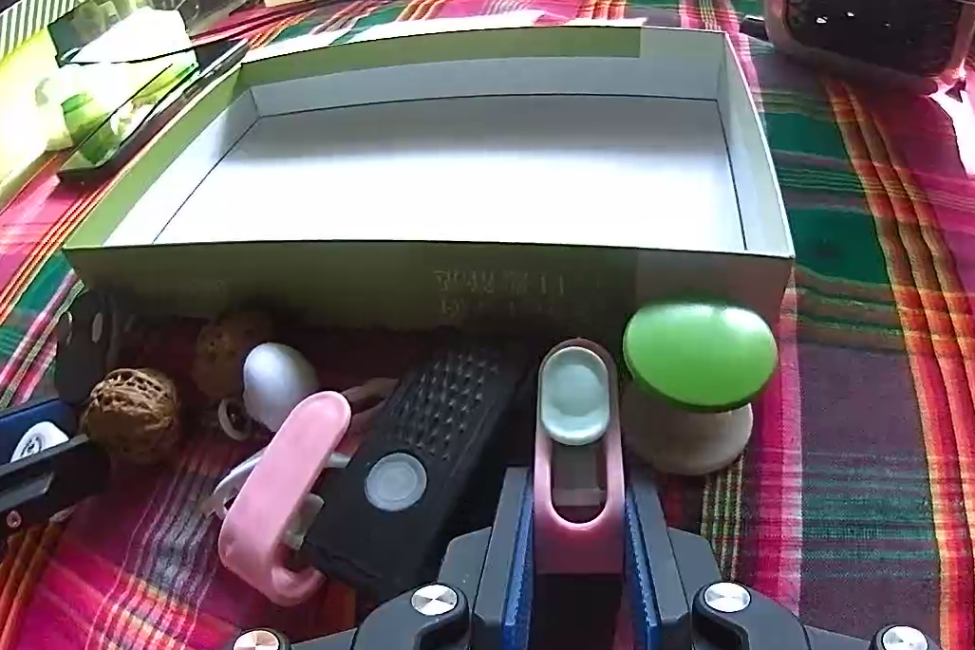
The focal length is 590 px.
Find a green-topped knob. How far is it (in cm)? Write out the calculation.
Location: (704, 356)
Endpoints: (625, 356), (777, 356)
Span in the image = 777 - 625 = 152 px
Physical span ≈ 3.3 cm
Distance from the camera = focal length * physical span / span in the image = 590 * 3.3 / 152 = 12.8 cm
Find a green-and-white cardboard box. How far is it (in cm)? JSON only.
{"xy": [403, 176], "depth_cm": 21.7}
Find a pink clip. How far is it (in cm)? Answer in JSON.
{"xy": [251, 544], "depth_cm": 10.3}
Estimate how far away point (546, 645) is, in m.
0.111
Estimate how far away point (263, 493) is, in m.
0.110
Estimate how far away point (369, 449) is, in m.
0.117
